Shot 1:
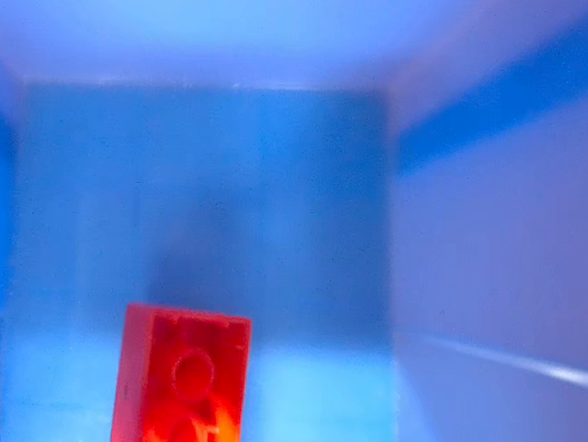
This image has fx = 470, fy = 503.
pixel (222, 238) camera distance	6.2 inches
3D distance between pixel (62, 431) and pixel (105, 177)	3.1 inches
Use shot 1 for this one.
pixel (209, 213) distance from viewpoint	6.2 inches
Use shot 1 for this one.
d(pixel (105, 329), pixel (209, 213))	2.0 inches
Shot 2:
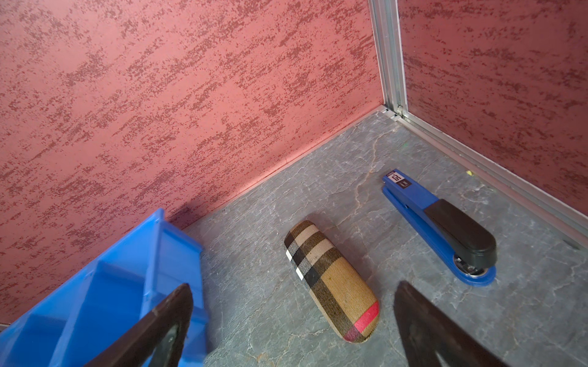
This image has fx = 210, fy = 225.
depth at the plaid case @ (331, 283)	9.7 inches
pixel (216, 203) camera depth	20.6 inches
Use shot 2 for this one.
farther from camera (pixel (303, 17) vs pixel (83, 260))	Pixel (83, 260)
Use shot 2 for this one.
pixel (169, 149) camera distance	16.2 inches
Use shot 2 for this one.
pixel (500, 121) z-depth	11.1 inches
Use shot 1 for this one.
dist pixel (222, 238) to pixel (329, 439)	2.7 inches
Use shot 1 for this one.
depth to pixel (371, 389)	6.4 inches
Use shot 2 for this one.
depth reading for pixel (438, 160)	12.4 inches
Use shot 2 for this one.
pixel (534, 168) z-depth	10.8 inches
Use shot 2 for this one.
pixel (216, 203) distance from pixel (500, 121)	21.6 inches
